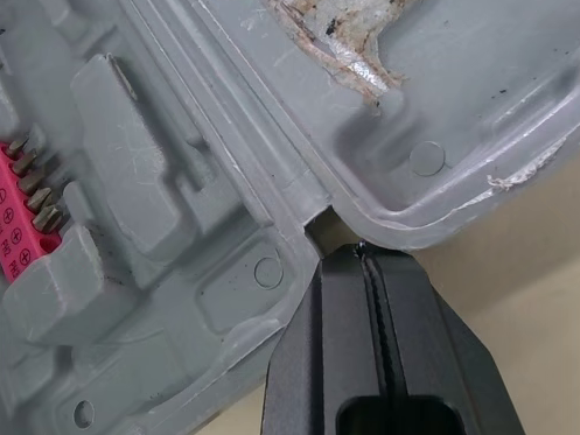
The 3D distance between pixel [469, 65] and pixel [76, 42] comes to 4.9 inches.
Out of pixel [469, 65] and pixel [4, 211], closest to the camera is pixel [469, 65].
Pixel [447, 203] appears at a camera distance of 3.1 inches.
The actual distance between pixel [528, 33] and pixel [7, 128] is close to 5.9 inches.
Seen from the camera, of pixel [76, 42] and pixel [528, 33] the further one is pixel [76, 42].
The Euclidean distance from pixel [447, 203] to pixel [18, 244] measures 4.7 inches.
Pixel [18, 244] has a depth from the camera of 5.3 inches.
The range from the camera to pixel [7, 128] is 5.8 inches.
